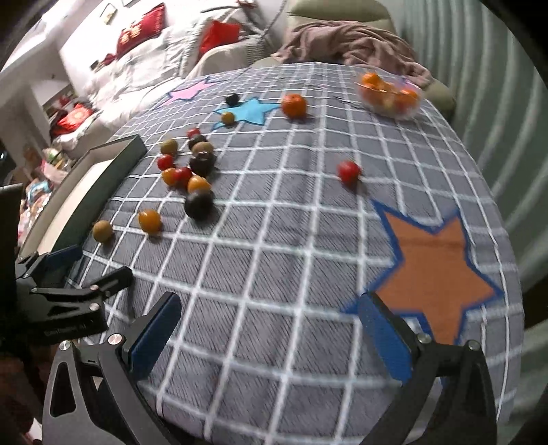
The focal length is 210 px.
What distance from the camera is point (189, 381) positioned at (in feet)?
0.356

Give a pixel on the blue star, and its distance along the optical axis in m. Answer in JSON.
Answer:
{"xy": [248, 109], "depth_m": 0.309}

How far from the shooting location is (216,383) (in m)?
0.107

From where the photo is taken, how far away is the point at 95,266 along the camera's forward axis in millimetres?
177

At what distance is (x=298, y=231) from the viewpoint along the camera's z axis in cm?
16.2

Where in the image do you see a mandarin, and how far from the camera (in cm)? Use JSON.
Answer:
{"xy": [294, 106], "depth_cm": 24.9}

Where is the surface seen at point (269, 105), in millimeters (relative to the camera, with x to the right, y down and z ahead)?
(1, -215, 307)

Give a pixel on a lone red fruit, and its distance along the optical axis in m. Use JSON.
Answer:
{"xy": [349, 170], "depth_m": 0.172}

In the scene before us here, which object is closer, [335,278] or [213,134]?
[335,278]

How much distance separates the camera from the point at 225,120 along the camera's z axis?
27.8 cm

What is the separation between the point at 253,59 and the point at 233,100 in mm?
904

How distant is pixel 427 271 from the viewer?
0.125 meters

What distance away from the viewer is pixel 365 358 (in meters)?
0.103

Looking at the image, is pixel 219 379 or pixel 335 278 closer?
pixel 219 379

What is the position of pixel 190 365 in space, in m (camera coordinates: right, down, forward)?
(-0.053, 0.089, 0.115)

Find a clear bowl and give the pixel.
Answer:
[388, 93]

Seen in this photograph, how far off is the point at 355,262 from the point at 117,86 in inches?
104.28

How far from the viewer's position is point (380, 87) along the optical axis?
233mm

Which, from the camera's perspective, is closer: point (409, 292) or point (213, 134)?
point (409, 292)

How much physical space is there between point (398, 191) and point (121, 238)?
0.291m

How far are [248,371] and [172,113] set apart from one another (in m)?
0.491
